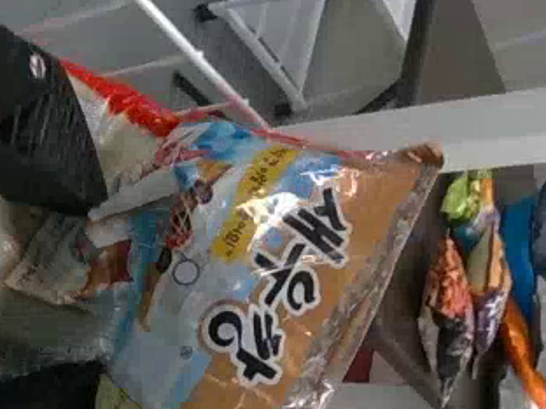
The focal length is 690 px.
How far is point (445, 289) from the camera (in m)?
1.009
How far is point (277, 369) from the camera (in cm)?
13.1
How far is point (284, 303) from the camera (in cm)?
13.0
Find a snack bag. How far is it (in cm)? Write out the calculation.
Location: (445, 311)
Edges: (446, 236), (446, 401)
Apparent span = 401 − 236 = 165 px
Actual span ≈ 25.9 cm
Depth = focal length × actual span / apparent span = 690 × 25.9 / 165 = 108.3 cm
